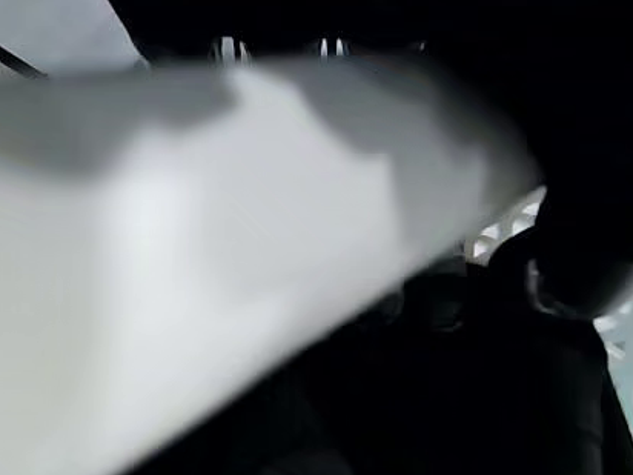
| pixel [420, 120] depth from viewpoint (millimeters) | 70 |
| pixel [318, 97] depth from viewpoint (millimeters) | 63 |
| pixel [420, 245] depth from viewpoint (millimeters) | 74 |
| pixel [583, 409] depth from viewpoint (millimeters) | 112 |
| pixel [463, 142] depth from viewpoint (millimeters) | 75 |
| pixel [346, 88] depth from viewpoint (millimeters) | 66 |
